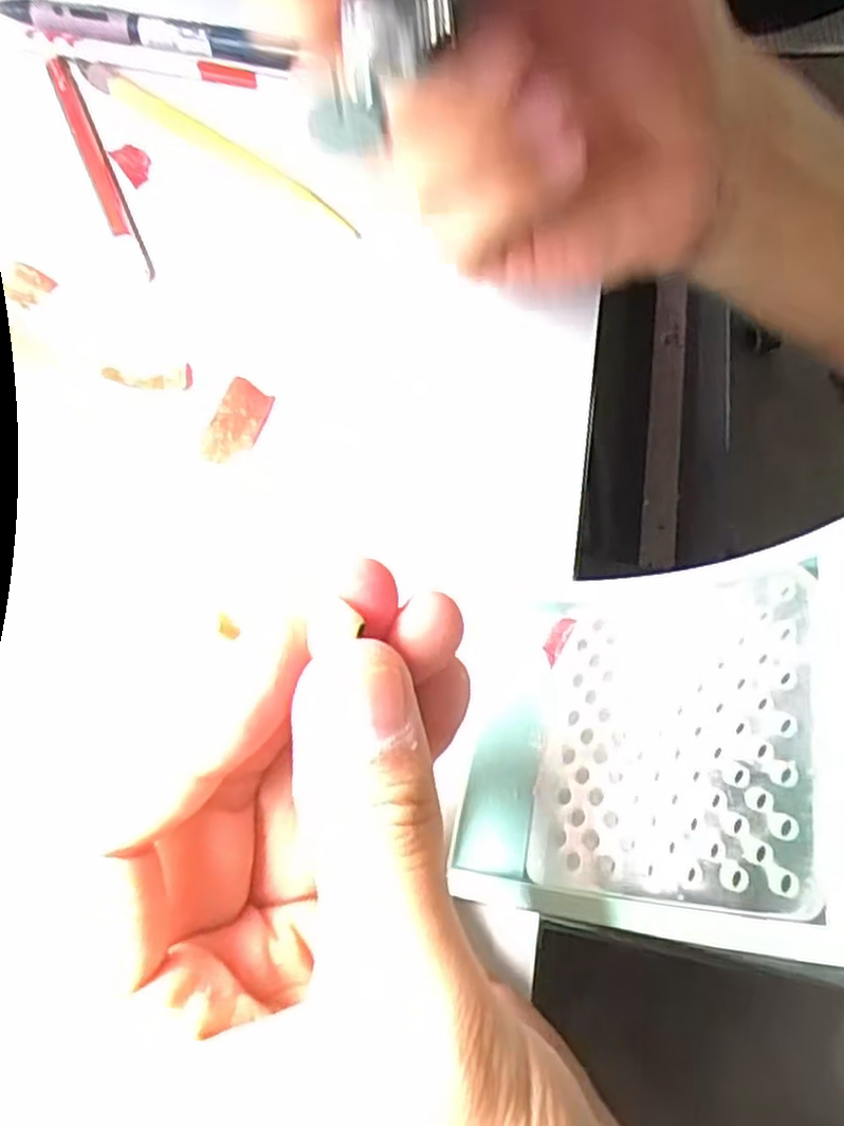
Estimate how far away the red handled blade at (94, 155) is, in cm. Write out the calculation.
Opposite edges: (57, 56), (149, 280)
Real size ≈ 8.6 cm
Apparent size = sqrt((149 - 57)^2 + (280 - 56)^2) = 242 px
Focal length ≈ 770 px
Depth = focal length * real size / apparent size = 770 * 8.6 / 242 = 27.4 cm
